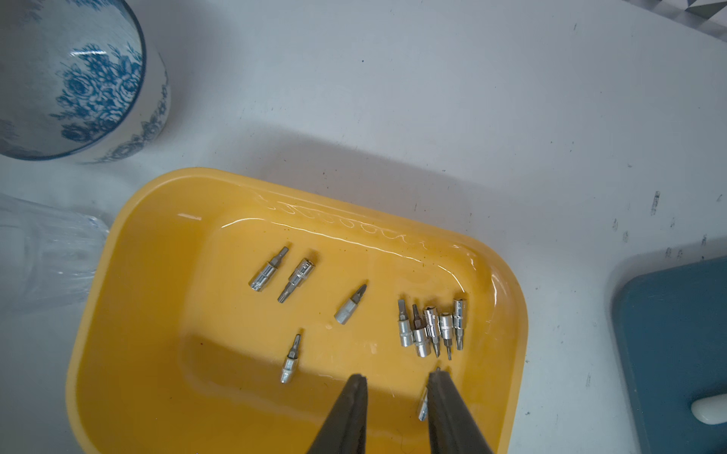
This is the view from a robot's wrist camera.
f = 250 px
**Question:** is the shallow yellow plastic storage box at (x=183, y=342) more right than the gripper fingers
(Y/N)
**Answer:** N

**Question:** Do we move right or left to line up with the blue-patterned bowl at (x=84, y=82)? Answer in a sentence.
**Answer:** Measured against the claw, the blue-patterned bowl at (x=84, y=82) lies left.

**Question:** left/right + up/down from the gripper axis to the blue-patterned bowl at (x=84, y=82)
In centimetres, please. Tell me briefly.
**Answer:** You'd move 23.0cm left and 9.8cm up.

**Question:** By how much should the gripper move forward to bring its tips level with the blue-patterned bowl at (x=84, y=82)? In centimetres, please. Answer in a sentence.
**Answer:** Ignoring sideways offset, the blue-patterned bowl at (x=84, y=82) is ahead of the fingertips along the gripper's axis by 16.1cm.

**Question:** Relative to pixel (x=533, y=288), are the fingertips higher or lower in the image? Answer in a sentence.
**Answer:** The fingertips are lower in the image.

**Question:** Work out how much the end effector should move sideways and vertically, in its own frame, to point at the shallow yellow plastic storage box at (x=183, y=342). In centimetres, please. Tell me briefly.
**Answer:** Move 15.6cm left and 7.3cm down.

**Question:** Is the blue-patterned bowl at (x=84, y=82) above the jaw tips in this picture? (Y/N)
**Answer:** Y.

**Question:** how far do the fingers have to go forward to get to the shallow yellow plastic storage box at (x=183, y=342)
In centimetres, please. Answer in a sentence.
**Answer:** Ignoring sideways offset, the shallow yellow plastic storage box at (x=183, y=342) is ahead of the fingertips along the gripper's axis by 8.0cm.

